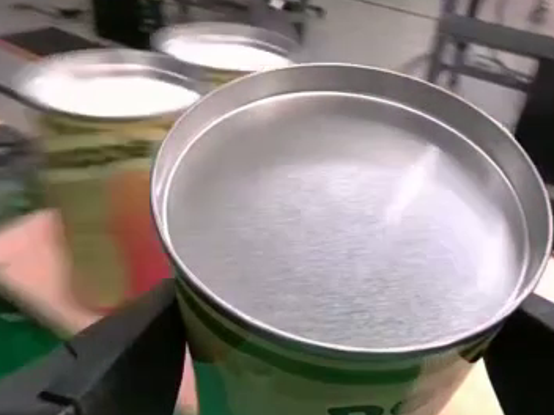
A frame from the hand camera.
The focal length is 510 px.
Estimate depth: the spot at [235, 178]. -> About 9.6cm.
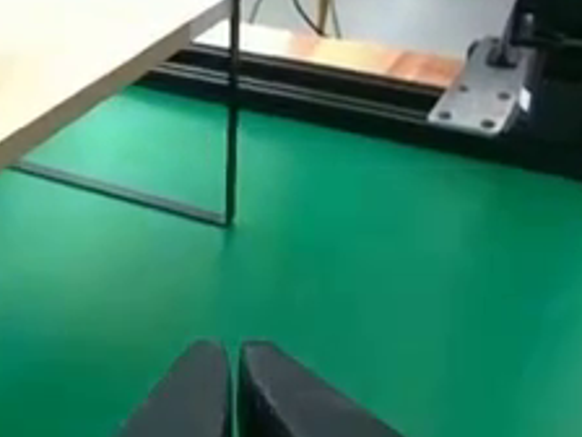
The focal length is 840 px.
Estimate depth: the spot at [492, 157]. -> About 61.9cm.
